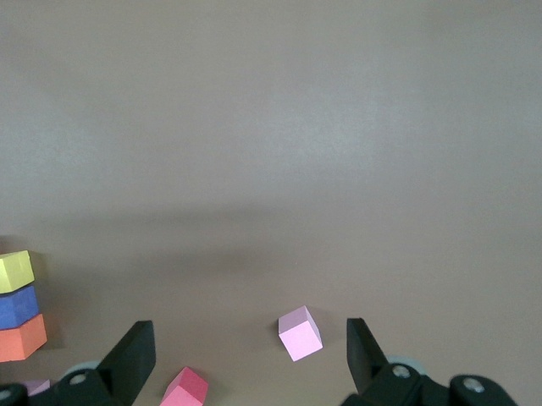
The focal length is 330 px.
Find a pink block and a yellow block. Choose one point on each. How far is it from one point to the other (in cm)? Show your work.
Pink block: pixel (298, 330), depth ≈ 58.4 cm
Yellow block: pixel (15, 268), depth ≈ 59.5 cm
Gap across the image ≈ 52.8 cm
Depth gap = 59.5 - 58.4 = 1.1 cm
Distance = √(gap across the image² + depth gap²) = √(52.8² + 1.1²) = 52.8 cm
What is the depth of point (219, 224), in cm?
62.3
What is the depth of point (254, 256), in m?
0.630
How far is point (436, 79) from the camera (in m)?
0.589
